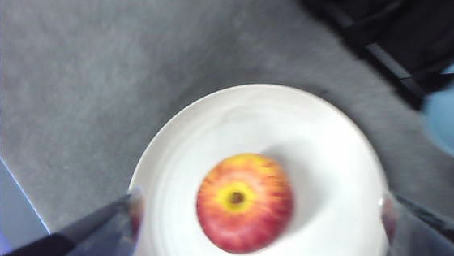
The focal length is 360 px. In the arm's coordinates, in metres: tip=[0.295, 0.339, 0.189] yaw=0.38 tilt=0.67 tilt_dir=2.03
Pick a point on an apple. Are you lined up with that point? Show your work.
Apple: at (244, 201)
Where the gripper would land if it went straight down: (272, 217)
Offset right in the image ≈ -0.018 m
Offset up in the image ≈ 0.009 m
Image right, in the arm's axes = (cos(yaw), sin(yaw)) = (cos(0.38), sin(0.38)) = (0.929, 0.371)
Image up, in the arm's axes = (-sin(yaw), cos(yaw)) = (-0.371, 0.929)
Move = offset right × image right + offset up × image up = -0.018 × (0.929, 0.371) + 0.009 × (-0.371, 0.929) = (-0.020, 0.002) m
New position = tip + move = (0.295, 0.339) + (-0.020, 0.002) = (0.275, 0.341) m
Distance to move = √((-0.020)² + 0.002²) = 0.02010 m
Lined up (within 0.02 m)? 0.02010 ≥ 0.02, so no
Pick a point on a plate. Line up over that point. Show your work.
Plate: at (323, 146)
Where the gripper would land if it went straight down: (272, 217)
Offset right in the image ≈ 0.040 m
Offset up in the image ≈ 0.060 m
Image right, in the arm's axes = (cos(yaw), sin(yaw)) = (cos(0.38), sin(0.38)) = (0.929, 0.371)
Image up, in the arm's axes = (-sin(yaw), cos(yaw)) = (-0.371, 0.929)
Move = offset right × image right + offset up × image up = 0.040 × (0.929, 0.371) + 0.060 × (-0.371, 0.929) = (0.015, 0.071) m
New position = tip + move = (0.295, 0.339) + (0.015, 0.071) = (0.310, 0.410) m
Distance to move = √(0.015² + 0.071²) = 0.073 m
Lined up before the move (within 0.02 m)? 0.073 ≥ 0.02, so no
